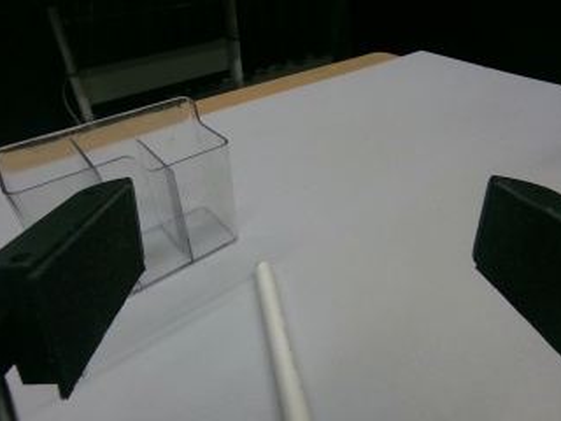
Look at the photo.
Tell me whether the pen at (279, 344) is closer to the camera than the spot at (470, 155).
yep
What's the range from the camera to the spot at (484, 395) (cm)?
It's roughly 20.2 centimetres from the lens.
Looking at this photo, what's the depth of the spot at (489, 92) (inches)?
The depth is 21.4 inches.
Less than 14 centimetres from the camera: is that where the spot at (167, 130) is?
nope
